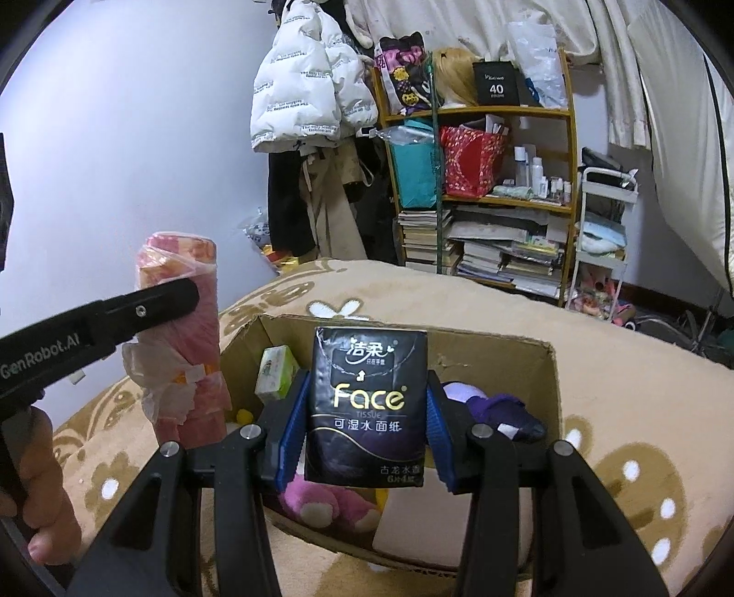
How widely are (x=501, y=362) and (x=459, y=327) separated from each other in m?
0.182

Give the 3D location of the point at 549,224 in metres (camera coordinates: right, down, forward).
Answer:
(0.653, -0.286, 0.827)

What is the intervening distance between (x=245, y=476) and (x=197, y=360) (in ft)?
0.343

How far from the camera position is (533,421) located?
12.9 cm

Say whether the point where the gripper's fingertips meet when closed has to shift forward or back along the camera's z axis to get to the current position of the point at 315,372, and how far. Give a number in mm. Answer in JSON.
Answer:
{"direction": "back", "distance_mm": 22}

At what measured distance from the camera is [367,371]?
0.106 m

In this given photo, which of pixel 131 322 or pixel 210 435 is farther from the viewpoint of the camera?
pixel 210 435

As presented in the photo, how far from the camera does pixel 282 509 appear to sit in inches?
5.39

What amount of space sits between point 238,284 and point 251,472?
1329 millimetres

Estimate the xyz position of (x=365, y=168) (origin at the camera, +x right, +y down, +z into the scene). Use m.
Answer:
(-0.002, -0.579, 1.107)

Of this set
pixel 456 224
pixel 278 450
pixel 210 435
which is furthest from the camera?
pixel 456 224

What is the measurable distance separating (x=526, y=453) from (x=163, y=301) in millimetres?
158

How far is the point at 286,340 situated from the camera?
0.250m

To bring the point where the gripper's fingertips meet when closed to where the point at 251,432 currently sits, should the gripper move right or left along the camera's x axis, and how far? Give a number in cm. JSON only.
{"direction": "left", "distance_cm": 3.5}

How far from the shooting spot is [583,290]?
2.833 ft

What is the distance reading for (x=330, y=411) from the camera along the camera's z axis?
0.330 ft

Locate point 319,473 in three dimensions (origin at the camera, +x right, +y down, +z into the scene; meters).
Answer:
(-0.018, 0.064, 0.093)

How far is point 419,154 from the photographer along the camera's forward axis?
855 millimetres

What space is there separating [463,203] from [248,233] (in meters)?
0.899

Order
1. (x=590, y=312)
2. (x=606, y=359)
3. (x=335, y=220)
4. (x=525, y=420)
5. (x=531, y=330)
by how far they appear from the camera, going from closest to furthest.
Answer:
(x=525, y=420), (x=606, y=359), (x=531, y=330), (x=590, y=312), (x=335, y=220)

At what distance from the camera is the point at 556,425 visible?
0.114 meters

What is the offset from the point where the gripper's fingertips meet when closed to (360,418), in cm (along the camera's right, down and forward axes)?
(-0.3, 0.5, -3.0)

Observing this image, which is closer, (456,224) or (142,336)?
(142,336)

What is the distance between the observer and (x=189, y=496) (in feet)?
0.174

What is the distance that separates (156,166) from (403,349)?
125.8 centimetres

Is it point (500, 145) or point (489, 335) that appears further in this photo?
point (500, 145)

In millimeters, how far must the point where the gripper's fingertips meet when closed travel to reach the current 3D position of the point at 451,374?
99
